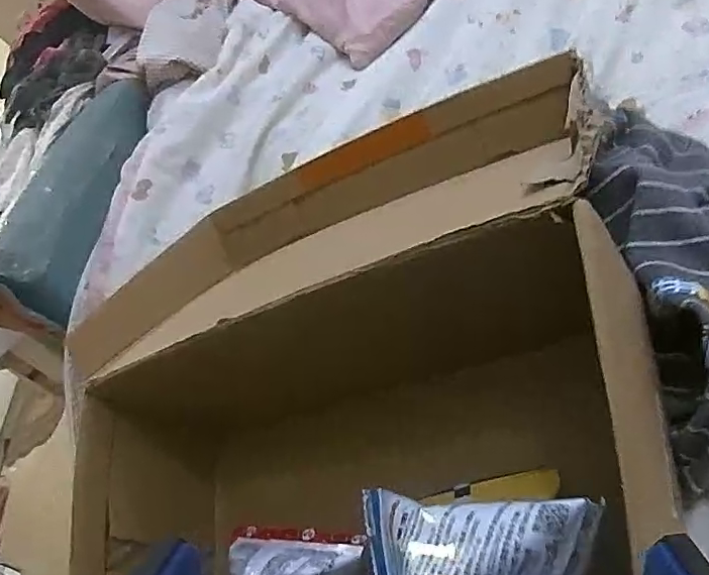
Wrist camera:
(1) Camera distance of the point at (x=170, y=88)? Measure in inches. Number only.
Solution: 32.2
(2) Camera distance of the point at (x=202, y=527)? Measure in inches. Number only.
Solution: 14.0
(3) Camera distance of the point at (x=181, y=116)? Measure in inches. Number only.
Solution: 26.4
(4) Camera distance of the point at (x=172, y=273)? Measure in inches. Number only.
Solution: 16.5
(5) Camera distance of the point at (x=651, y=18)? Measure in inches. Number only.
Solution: 16.4
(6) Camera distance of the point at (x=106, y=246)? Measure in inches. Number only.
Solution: 23.0
